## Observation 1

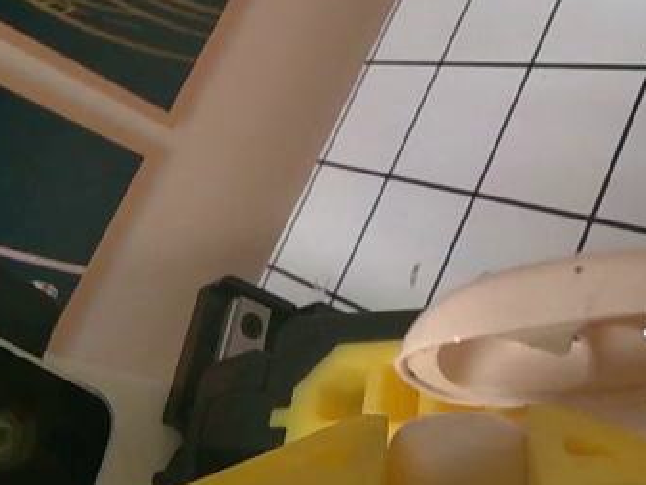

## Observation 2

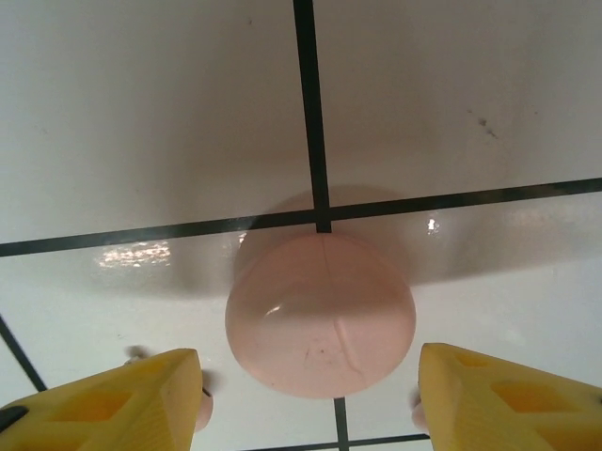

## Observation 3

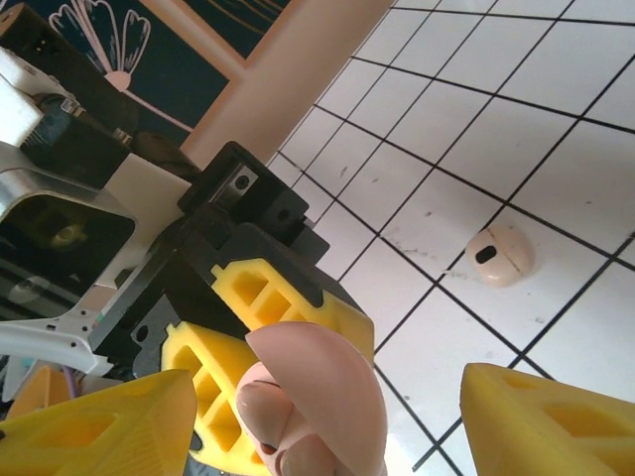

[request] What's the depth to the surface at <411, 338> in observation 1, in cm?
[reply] About 11.2 cm.
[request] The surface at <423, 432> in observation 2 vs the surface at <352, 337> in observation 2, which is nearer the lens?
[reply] It's the surface at <352, 337> in observation 2.
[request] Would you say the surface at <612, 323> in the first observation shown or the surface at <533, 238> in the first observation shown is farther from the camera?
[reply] The surface at <533, 238> in the first observation shown is further.
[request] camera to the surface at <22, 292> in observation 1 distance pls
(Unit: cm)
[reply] It's 14.1 cm away.
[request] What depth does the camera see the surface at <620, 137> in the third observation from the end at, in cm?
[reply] Depth: 42.3 cm.
